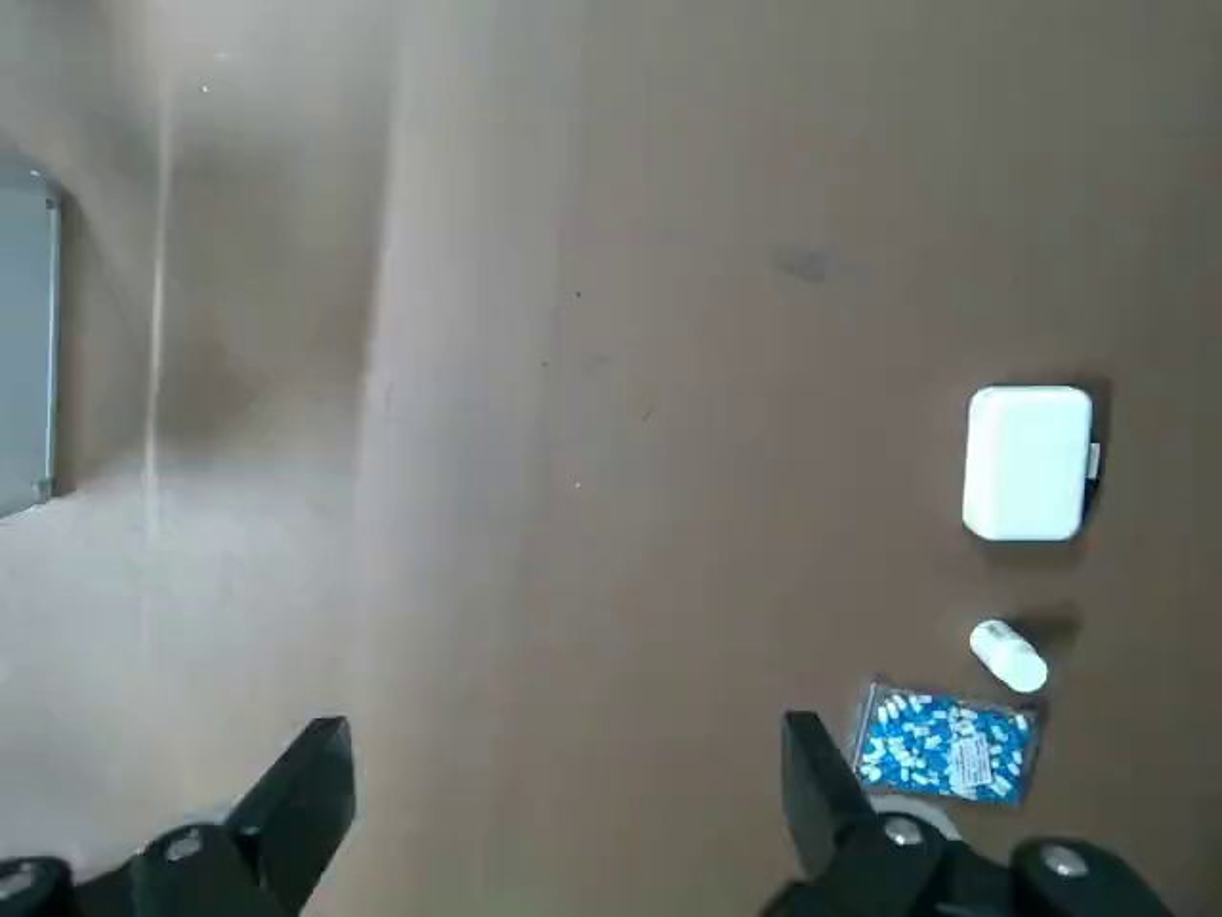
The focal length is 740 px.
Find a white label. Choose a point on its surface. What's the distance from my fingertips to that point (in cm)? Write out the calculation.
Where the fingertips would meet: pixel (573, 720), depth ≈ 15.6 cm
White label: pixel (969, 763), depth ≈ 57.7 cm
Forward = object depth - fingertip depth = 57.7 - 15.6 = 42.1 cm
Right of the fingertips ≈ 28.8 cm
Down from the fingertips ≈ 18.2 cm
Distance = √(forward² + right² + down²) = √(42.1² + 28.8² + 18.2²) = 54.2 cm
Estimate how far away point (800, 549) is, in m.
0.563
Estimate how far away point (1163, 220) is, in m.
0.506
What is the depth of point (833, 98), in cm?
50.1
